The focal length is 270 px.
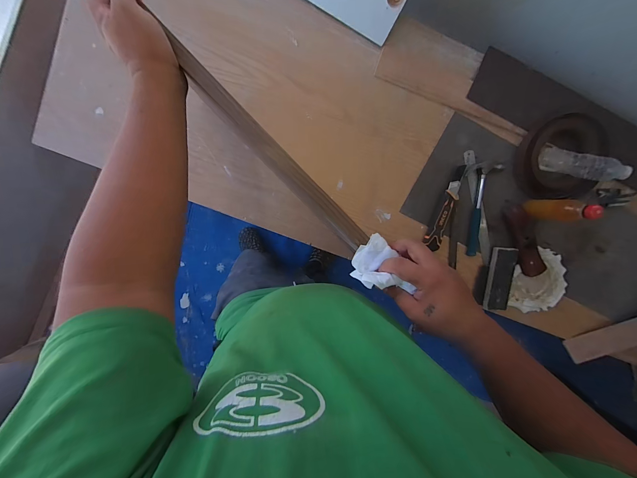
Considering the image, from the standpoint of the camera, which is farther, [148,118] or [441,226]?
[441,226]

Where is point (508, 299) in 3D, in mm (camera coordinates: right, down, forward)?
(530, 169, 750)

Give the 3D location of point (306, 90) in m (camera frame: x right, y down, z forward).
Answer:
(-0.028, -0.362, 0.655)

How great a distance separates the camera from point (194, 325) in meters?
1.34

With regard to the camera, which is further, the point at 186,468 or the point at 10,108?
the point at 10,108

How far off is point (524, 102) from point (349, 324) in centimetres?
75.6

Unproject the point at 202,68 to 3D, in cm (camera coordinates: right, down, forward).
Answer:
(-13.9, -20.4, 32.3)

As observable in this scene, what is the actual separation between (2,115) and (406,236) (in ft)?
3.99

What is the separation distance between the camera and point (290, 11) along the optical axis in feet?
2.07

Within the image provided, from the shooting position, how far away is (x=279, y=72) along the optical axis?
64.3 centimetres

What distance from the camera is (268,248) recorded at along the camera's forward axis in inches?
49.79

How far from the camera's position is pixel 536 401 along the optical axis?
307 millimetres

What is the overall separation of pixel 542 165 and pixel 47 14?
1451 mm

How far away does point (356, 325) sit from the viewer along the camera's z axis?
29.7 centimetres

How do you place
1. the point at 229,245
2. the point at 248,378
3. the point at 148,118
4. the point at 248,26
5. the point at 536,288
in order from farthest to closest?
1. the point at 229,245
2. the point at 536,288
3. the point at 248,26
4. the point at 148,118
5. the point at 248,378

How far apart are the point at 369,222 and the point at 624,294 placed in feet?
2.58

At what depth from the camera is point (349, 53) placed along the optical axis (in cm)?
65.0

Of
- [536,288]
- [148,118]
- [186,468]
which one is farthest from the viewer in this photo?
[536,288]

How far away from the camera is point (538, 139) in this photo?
2.242ft

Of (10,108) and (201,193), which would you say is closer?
(201,193)

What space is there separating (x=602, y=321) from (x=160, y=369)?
3.445ft

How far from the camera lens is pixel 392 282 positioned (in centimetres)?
33.3

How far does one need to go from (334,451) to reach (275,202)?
1.907ft
